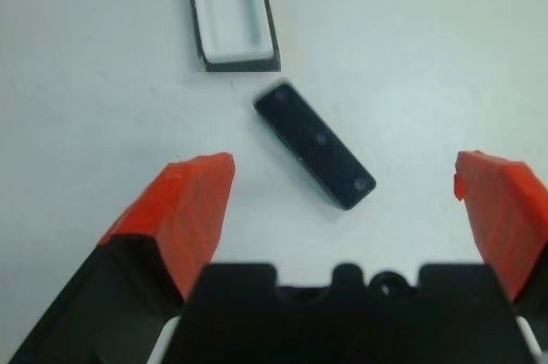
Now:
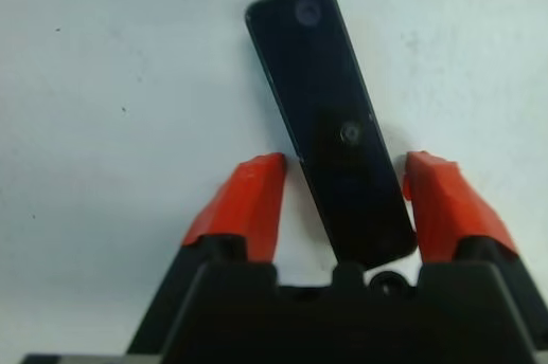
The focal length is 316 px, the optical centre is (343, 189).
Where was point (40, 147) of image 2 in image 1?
[128, 187]
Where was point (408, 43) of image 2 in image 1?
[334, 108]
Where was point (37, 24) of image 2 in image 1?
[129, 119]
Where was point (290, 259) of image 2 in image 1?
[287, 235]
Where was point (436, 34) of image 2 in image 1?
[347, 102]
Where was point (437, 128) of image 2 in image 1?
[358, 147]
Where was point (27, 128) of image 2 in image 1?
[119, 177]
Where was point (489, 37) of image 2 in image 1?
[373, 100]
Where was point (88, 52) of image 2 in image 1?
[160, 131]
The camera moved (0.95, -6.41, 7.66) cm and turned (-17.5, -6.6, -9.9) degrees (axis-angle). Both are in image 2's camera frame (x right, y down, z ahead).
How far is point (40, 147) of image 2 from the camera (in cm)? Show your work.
In image 1: (128, 187)
Lens distortion: small
Without the rotation = (128, 187) rotated by (17.5, 6.6, 9.9) degrees = (177, 56)
Shift in x = 177 − 40 = 137 px
Pixels from centre = 177 − 343 = -166 px
Depth = (focal length × move right − pixels from centre × move ahead) ÷ shift = (316 × 0.95 − (-166) × 7.66) ÷ 137 = (300.2 − (-1271.56)) ÷ 137 = 1571.76 ÷ 137 = 11.5 cm
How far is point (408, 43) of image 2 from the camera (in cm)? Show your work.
In image 1: (334, 108)
Lens distortion: small
Without the rotation = (334, 108) rotated by (17.5, 6.6, 9.9) degrees = (397, -5)
Shift in y = -5 − 43 = -48 px
Pixels from centre = -5 − 189 = -194 px
Depth = (focal length × move down − pixels from centre × move ahead) ÷ shift = (316 × (-6.41) − (-194) × 7.66) ÷ (-48) = (-2025.56 − (-1486.04)) ÷ (-48) = -539.52 ÷ (-48) = 11.2 cm
